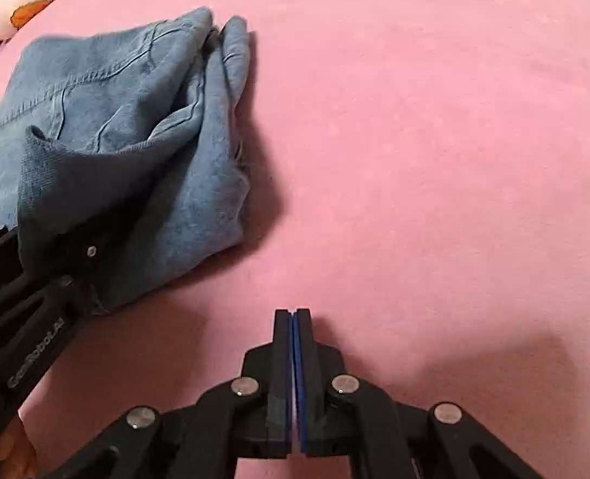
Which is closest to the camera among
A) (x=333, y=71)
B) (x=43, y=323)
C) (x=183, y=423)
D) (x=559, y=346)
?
(x=183, y=423)

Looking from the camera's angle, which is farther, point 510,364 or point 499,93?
point 499,93

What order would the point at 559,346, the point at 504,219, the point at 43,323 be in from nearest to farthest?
1. the point at 43,323
2. the point at 559,346
3. the point at 504,219

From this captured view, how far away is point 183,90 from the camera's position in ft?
0.594

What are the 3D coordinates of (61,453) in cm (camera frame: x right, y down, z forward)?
(-14.1, 13.2, 13.3)

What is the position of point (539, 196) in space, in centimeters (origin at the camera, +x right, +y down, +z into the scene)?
(12.5, -2.1, 13.6)

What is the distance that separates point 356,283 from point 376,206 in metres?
0.039

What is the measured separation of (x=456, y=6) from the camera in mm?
206

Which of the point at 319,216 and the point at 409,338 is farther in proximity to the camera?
the point at 319,216

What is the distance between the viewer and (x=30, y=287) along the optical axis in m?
0.098

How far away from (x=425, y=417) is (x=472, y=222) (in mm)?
102

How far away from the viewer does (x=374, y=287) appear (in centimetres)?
14.2

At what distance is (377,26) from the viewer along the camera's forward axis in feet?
0.694

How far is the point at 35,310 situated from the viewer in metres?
0.088

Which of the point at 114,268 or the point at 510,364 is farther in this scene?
the point at 114,268

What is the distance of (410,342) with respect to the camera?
0.129 meters

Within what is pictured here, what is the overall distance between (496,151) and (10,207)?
0.338 meters

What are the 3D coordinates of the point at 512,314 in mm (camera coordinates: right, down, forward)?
(95, 33, 121)

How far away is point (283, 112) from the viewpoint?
19.4cm

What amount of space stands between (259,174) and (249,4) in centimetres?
22.6

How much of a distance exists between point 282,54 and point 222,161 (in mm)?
128

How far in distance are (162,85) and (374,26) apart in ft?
0.535

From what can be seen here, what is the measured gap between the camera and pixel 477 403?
0.112 m
